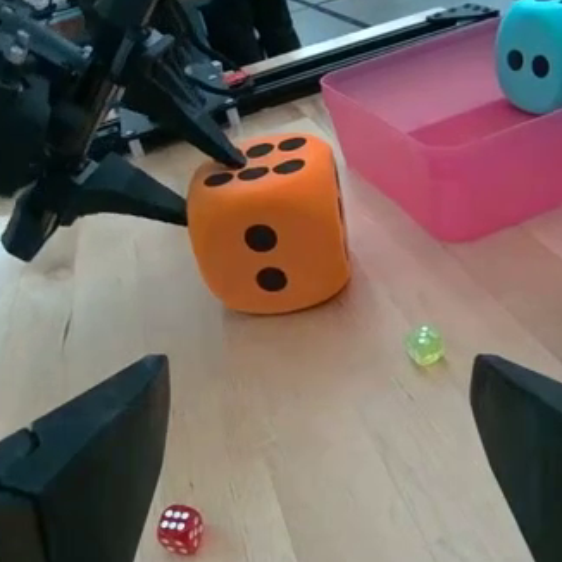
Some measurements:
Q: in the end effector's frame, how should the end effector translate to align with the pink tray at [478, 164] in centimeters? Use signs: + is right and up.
10.2, 0.8
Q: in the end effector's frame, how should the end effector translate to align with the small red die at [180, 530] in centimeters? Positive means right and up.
-4.8, -11.0
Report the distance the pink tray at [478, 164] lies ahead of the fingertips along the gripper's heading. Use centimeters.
21.9
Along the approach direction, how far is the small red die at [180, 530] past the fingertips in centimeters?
7.3
